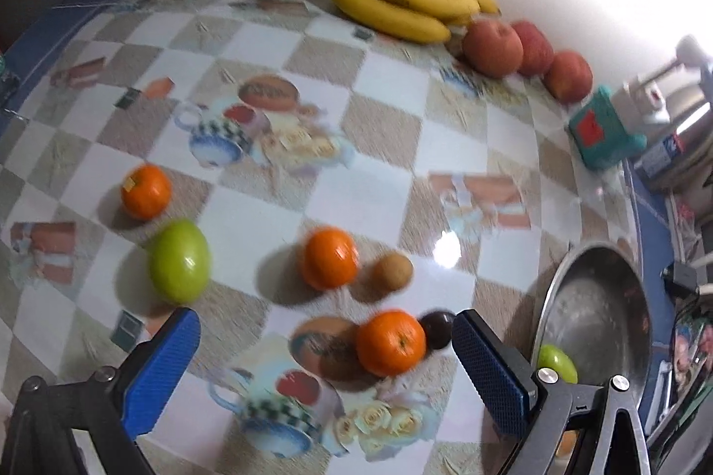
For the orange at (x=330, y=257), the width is 0.032 m.
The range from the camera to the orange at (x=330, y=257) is 0.162 m.
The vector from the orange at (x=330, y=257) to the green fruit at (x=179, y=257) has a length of 0.082 m.
